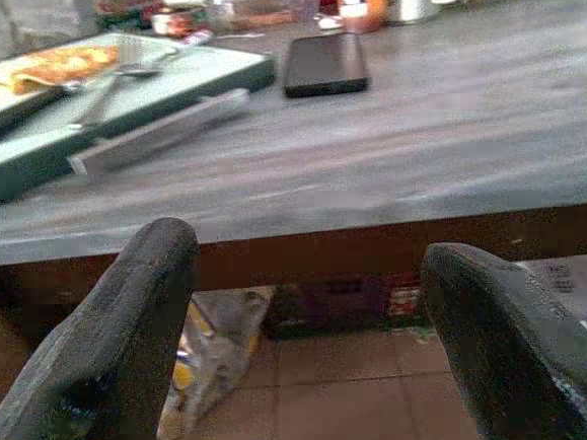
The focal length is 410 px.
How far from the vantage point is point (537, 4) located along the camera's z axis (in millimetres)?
524

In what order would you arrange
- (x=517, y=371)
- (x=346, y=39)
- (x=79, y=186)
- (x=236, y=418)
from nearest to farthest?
1. (x=517, y=371)
2. (x=79, y=186)
3. (x=346, y=39)
4. (x=236, y=418)

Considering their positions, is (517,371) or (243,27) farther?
(243,27)

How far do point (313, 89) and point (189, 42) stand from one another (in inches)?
9.66

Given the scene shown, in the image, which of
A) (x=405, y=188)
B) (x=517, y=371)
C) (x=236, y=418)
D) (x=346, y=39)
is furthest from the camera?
(x=236, y=418)

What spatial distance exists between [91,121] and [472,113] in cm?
26.0

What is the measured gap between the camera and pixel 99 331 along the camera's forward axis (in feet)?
0.20

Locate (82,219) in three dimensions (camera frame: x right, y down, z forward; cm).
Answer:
(-11.7, 0.0, 22.3)

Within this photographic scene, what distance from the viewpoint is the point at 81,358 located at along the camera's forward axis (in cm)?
5.8

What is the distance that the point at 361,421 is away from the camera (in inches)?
34.09

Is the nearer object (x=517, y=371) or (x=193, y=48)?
(x=517, y=371)

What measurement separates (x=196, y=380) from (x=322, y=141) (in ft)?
2.33

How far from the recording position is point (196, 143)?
28.4cm

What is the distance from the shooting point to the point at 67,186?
0.835 feet

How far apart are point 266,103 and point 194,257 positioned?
25.3cm

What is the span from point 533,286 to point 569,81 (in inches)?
11.96

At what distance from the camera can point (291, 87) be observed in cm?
32.7

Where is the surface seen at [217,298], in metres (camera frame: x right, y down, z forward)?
(-0.162, 0.166, 0.867)

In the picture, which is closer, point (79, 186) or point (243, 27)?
point (79, 186)

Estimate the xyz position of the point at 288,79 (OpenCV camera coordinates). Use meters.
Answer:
(-0.005, -0.117, 0.342)

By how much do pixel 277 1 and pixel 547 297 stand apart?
23.41 inches

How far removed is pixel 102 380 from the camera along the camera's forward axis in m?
0.06

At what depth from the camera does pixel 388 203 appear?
207mm
